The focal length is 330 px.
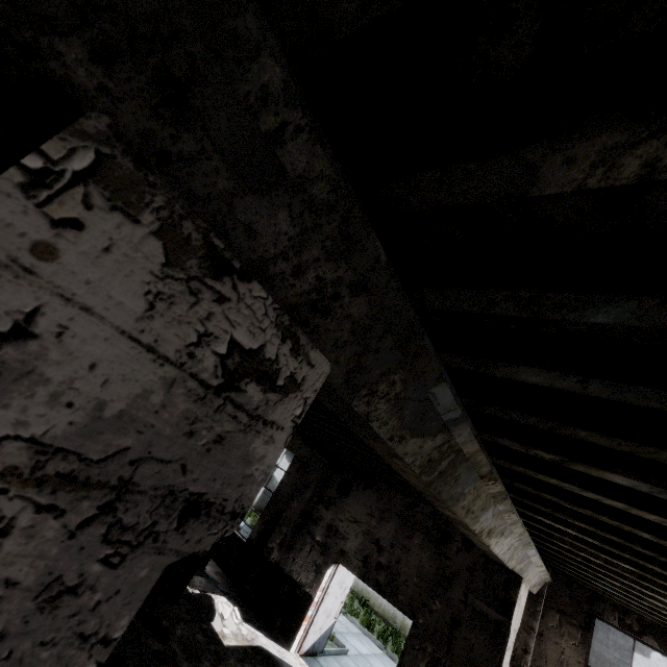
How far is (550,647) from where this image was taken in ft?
20.2

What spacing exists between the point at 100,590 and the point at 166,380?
0.43 metres

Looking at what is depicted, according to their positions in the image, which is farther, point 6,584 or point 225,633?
point 225,633

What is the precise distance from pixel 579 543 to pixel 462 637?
6.87 feet

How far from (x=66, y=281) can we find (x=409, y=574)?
9.64 metres

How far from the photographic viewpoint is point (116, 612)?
2.29 feet

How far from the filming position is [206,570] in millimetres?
9766

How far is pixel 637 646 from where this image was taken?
11.8m

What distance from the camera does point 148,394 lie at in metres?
0.69

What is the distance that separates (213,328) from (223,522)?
0.51m

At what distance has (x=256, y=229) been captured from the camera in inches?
36.0

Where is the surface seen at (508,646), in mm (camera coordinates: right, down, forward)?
(2218, 3980, 4238)

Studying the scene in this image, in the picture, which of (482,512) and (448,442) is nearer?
(448,442)

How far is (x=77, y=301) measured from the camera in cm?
58

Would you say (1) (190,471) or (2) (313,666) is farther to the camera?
(2) (313,666)

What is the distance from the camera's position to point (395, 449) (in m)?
1.74

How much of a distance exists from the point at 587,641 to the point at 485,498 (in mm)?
6242

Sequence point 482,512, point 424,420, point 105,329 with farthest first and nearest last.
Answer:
point 482,512 > point 424,420 > point 105,329

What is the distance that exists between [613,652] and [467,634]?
13.5 metres

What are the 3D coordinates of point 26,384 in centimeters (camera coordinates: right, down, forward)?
(-50, 8, 55)

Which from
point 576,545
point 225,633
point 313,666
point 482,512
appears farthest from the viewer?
point 313,666

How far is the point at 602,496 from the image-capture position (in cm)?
233

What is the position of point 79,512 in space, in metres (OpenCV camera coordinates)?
(-0.48, 0.34, 0.63)
